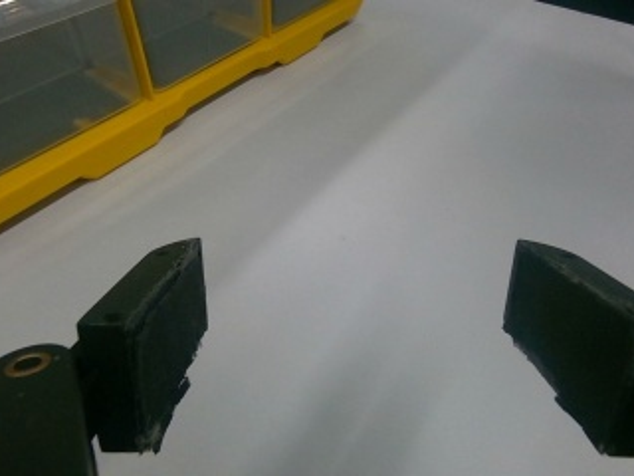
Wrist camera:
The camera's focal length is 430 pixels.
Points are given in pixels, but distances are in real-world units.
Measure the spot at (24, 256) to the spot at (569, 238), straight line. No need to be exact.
Roughly 317 mm.
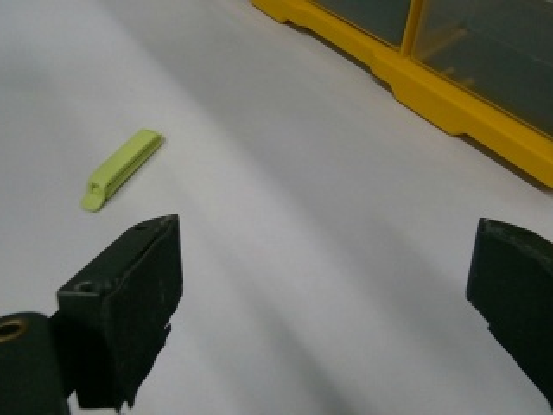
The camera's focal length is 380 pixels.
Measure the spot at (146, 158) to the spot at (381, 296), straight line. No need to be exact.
Roughly 168 mm.
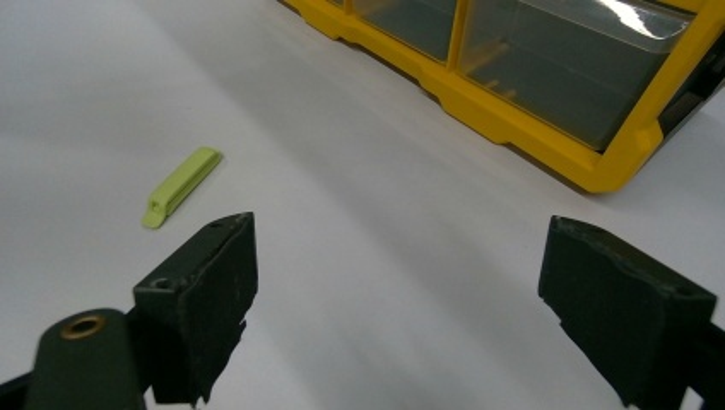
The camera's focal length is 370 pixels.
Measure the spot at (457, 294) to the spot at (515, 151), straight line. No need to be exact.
Roughly 120 mm.
